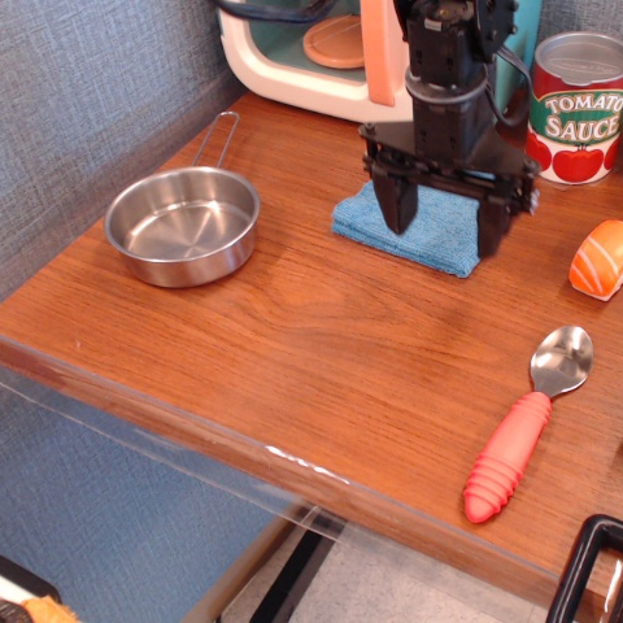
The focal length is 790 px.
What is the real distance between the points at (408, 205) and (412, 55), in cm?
11.2
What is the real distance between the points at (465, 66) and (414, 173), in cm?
8.3
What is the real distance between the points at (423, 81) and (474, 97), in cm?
2.6
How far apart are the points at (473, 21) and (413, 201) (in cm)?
13.6
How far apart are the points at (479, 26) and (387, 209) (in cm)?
13.4
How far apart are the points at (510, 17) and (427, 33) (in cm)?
4.6
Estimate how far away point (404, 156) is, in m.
0.442
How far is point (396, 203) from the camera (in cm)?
44.7
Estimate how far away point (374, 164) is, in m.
0.435
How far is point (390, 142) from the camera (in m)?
0.423
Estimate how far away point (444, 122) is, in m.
0.391
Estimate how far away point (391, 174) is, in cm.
43.3
